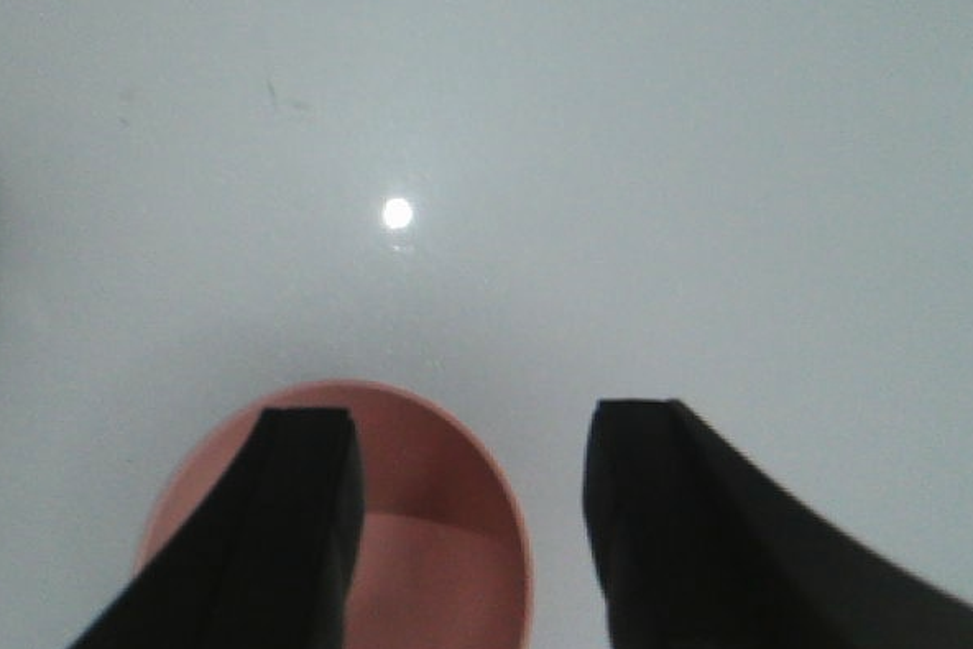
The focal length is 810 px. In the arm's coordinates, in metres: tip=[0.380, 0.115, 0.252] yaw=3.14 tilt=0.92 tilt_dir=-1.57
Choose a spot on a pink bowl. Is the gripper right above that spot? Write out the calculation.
Pink bowl: at (428, 528)
Going straight down, the gripper lands at: (479, 634)
Gap right in the picture ≈ -0.018 m
Gap up in the picture ≈ 0.039 m
Picture right, in the arm's axes = (cos(yaw), sin(yaw)) = (cos(3.14), sin(3.14)) = (-1.000, 0.002)
Picture up, in the arm's axes = (-sin(yaw), cos(yaw)) = (-0.002, -1.000)
Move = gap right · picture right + gap up · picture up = -0.018 · (-1.000, 0.002) + 0.039 · (-0.002, -1.000) = (0.018, -0.039) m
New position = tip + move = (0.380, 0.115) + (0.018, -0.039) = (0.398, 0.076) m
Distance to move = √(0.018² + (-0.039)²) = 0.043 m
Lined up (within 0.02 m)? 0.043 ≥ 0.02, so no
